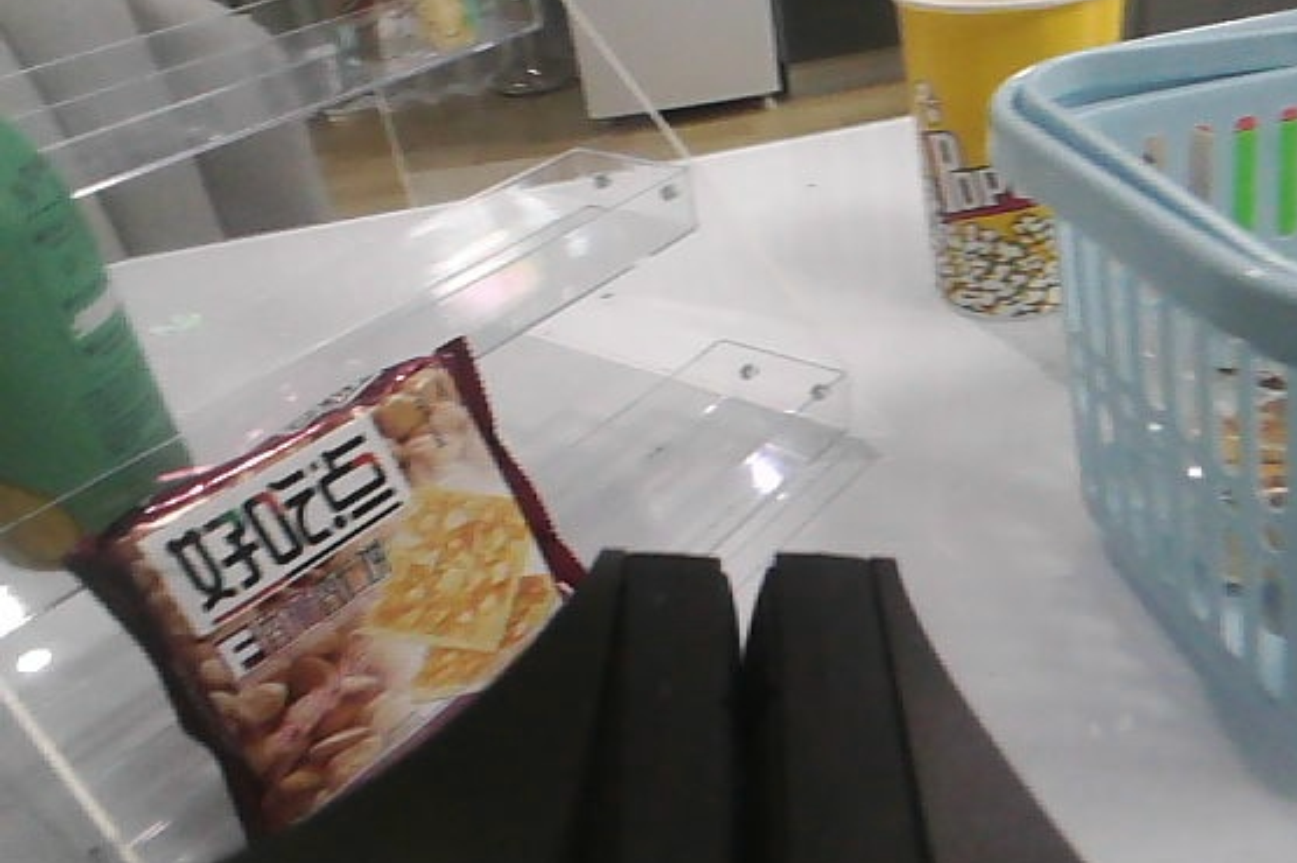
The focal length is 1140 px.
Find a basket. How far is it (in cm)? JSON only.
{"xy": [1267, 190], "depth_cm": 45.2}
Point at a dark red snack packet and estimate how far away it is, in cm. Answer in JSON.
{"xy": [323, 591], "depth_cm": 36.9}
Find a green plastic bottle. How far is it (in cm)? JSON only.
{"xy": [85, 423], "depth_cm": 35.2}
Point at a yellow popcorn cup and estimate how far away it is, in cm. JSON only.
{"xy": [983, 15], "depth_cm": 54.3}
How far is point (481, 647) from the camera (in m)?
0.412
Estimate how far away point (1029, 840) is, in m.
0.076
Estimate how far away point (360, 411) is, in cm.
38.6
